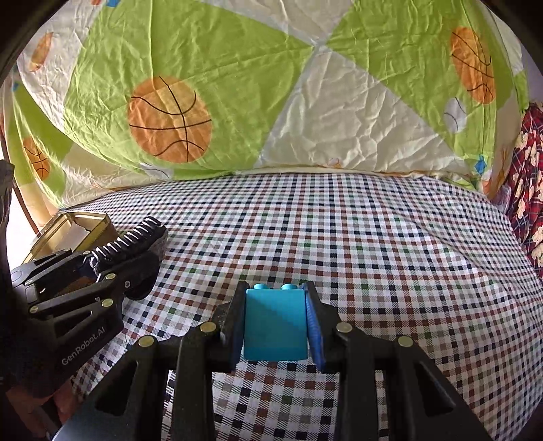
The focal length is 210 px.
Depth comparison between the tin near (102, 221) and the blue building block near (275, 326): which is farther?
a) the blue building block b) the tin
b)
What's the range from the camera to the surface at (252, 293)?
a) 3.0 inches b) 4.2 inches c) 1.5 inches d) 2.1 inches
b)
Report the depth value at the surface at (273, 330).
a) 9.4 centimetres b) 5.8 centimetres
a)
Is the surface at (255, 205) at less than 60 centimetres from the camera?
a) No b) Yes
b)
